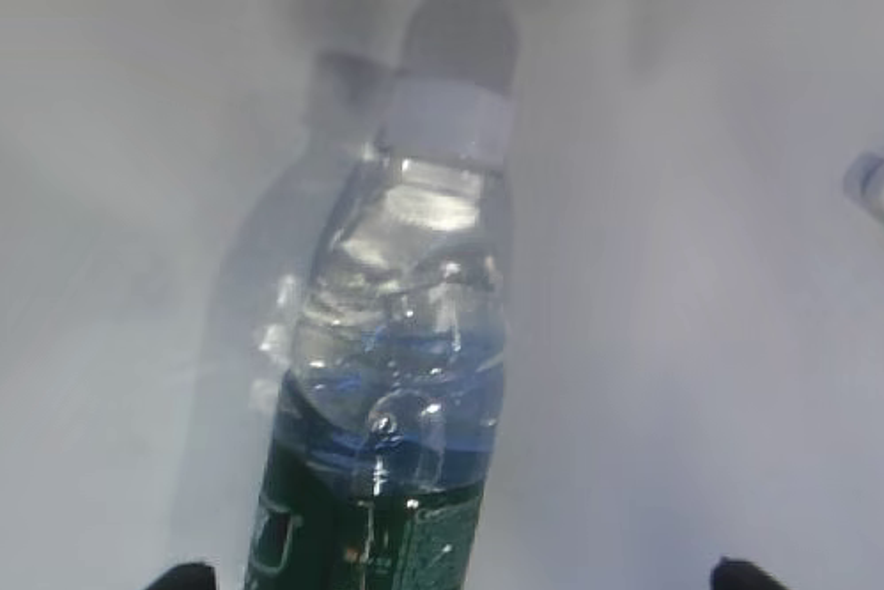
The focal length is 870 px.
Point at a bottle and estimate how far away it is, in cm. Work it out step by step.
Pixel: (388, 406)
Endpoints: (279, 406), (493, 447)
Size in pixels = sqrt((493 - 279)^2 + (447 - 406)^2) = 218 px
Actual size: about 5.7 cm
Distance = focal length * actual size / size in pixels = 870 * 5.7 / 218 = 22.7 cm
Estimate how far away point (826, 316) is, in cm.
28.3
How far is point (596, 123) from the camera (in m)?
0.257
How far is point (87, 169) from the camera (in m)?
0.237
